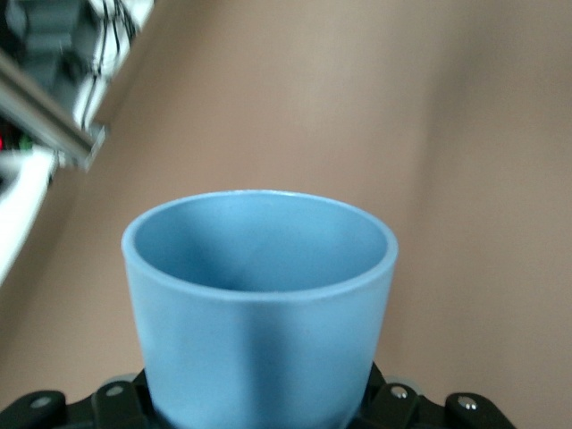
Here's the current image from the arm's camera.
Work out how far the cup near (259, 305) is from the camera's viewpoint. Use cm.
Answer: 7.5 cm.
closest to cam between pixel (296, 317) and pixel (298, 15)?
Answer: Pixel (296, 317).
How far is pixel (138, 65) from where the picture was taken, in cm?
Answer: 58.4 cm.
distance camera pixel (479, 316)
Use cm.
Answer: 42.0 cm.
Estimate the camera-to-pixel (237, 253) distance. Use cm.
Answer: 13.9 cm.
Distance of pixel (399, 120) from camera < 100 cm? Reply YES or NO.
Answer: YES.
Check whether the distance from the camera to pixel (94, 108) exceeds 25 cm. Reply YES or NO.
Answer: YES.
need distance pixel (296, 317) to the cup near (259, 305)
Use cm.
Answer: 0.9 cm.
